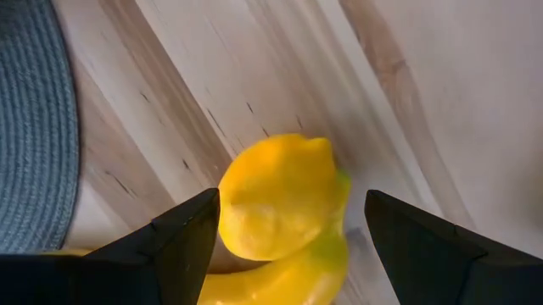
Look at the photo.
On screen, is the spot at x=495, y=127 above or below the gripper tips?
In the photo, the spot at x=495, y=127 is above the gripper tips.
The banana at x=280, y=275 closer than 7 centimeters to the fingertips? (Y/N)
Y.
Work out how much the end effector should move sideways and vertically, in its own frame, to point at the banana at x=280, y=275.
You'd move 7 millimeters to the left and 49 millimeters down.
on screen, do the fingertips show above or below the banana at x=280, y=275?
The fingertips appear above the banana at x=280, y=275 in the frame.
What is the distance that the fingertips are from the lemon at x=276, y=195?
10 millimeters in a straight line.
